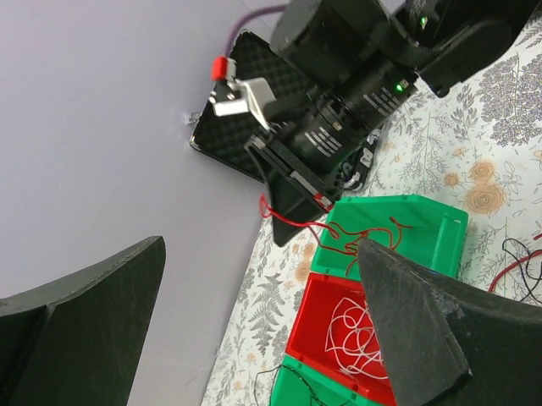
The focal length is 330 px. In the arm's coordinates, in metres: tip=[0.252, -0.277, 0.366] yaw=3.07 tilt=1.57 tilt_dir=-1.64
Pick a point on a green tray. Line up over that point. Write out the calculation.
Green tray: at (417, 211)
Going straight down, the gripper lands at: (516, 374)
Offset right in the picture ≈ -0.017 m
Offset up in the picture ≈ 0.187 m
Picture right, in the arm's axes = (cos(yaw), sin(yaw)) = (cos(3.07), sin(3.07)) = (-0.997, 0.072)
Picture up, in the arm's axes = (-sin(yaw), cos(yaw)) = (-0.072, -0.997)
Move = offset right × picture right + offset up × picture up = -0.017 × (-0.997, 0.072) + 0.187 × (-0.072, -0.997) = (0.003, -0.188) m
Target = tip + move = (0.252, -0.277) + (0.003, -0.188) = (0.255, -0.465) m
Length of the move = √(0.003² + (-0.188)²) = 0.188 m
Lined up before moving (within 0.02 m)? 0.188 ≥ 0.02, so no
